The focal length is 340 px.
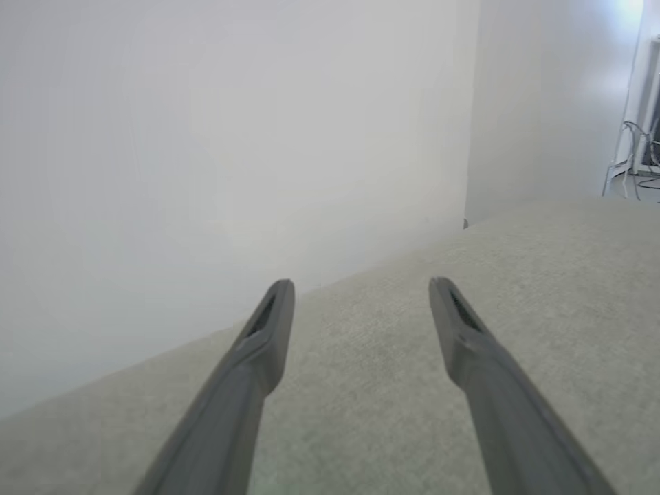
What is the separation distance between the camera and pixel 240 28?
323 millimetres

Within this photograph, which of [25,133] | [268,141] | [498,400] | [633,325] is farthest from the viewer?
[268,141]

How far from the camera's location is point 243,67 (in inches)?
13.50

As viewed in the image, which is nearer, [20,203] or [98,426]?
[98,426]

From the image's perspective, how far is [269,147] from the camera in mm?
395

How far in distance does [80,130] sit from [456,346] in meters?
0.34

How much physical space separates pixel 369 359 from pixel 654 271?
231 mm

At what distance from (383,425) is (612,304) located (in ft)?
0.57

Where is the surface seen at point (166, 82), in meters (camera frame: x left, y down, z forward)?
(0.146, -0.149, 0.313)

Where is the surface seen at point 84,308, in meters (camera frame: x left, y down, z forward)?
(0.232, 0.057, 0.343)

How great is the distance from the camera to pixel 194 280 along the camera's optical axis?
393 millimetres

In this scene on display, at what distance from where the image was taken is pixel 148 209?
34.9 centimetres

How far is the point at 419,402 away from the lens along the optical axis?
166 mm

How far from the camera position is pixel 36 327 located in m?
0.33

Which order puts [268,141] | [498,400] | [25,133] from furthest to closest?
[268,141]
[25,133]
[498,400]

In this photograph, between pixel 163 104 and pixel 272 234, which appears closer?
pixel 163 104

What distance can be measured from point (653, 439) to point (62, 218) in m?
0.42

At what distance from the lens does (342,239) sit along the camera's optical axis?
49.3 cm

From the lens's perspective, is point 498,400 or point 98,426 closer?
point 498,400

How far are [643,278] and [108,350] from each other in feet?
1.58

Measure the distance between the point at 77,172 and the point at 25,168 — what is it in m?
0.04

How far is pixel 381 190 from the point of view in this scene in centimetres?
50.8

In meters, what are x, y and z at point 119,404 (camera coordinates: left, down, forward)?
(0.123, 0.092, 0.210)
